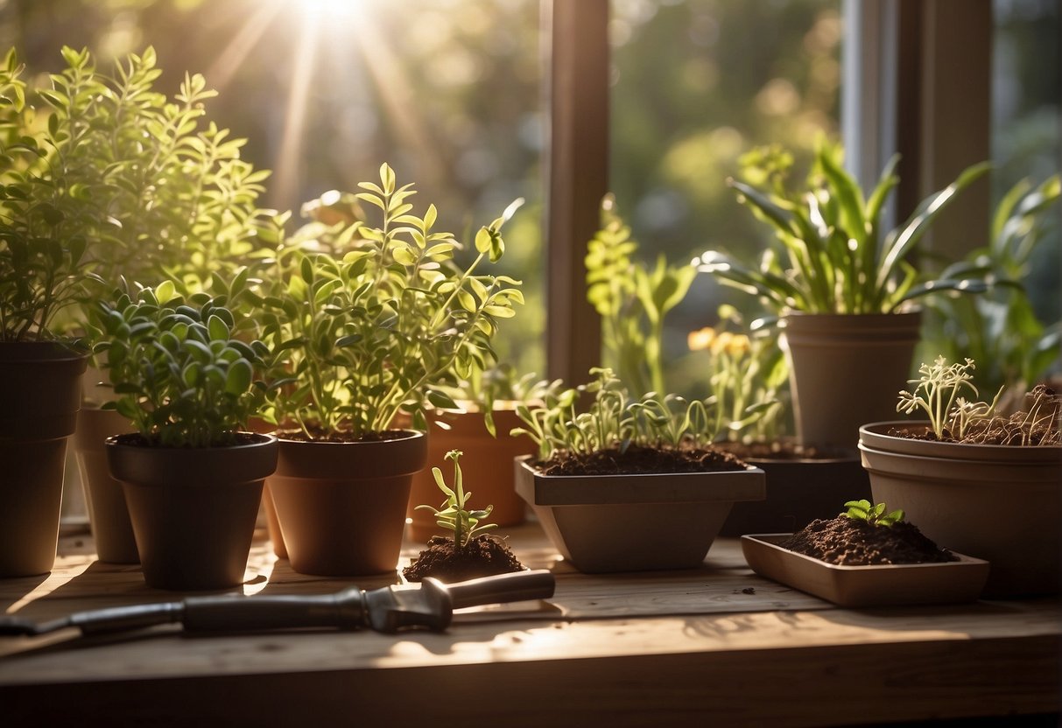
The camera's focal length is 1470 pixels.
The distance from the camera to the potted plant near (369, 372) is 117cm.
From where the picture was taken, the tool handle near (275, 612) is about 101cm away.
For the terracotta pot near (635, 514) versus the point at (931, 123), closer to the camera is the terracotta pot near (635, 514).
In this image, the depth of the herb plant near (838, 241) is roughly 135cm.
